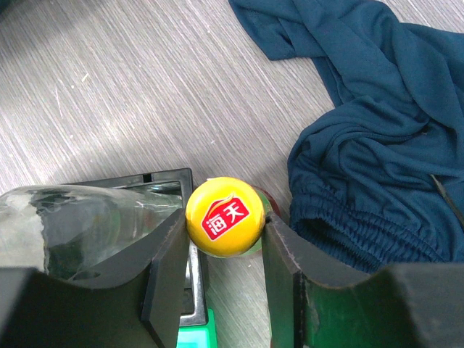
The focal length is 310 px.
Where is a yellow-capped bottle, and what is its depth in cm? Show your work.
Pixel: (228, 206)
Endpoints: (211, 255), (241, 180)
Size in pixels = √((241 − 211)² + (255 − 180)²) = 81 px
Physical size ≈ 3.3 cm
Distance from the camera = focal length × physical size ÷ size in pixels = 310 × 3.3 ÷ 81 = 12.6 cm
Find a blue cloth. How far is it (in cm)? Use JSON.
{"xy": [420, 81], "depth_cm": 26.6}
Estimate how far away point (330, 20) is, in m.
0.291
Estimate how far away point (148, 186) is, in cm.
24.6
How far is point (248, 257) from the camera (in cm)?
31.0
